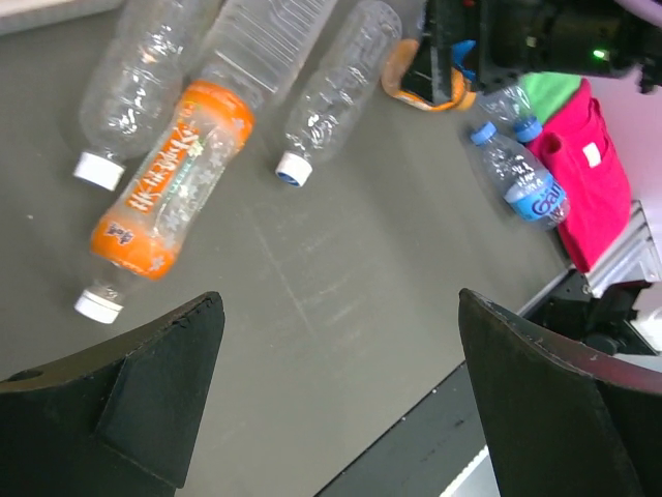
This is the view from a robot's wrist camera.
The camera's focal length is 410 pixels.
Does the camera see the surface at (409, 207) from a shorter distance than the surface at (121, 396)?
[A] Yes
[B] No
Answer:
[B] No
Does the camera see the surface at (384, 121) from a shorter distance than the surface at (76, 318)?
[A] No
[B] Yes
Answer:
[A] No
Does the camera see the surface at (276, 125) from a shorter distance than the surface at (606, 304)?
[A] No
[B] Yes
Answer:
[B] Yes
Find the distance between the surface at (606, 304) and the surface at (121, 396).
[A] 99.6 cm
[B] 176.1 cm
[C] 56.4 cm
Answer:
[C] 56.4 cm
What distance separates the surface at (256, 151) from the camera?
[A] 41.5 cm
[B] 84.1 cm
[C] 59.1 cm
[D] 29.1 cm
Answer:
[A] 41.5 cm
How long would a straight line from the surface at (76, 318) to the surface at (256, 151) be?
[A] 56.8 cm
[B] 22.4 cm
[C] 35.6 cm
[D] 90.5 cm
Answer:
[B] 22.4 cm
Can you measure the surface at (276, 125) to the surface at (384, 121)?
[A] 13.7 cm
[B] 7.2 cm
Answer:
[A] 13.7 cm
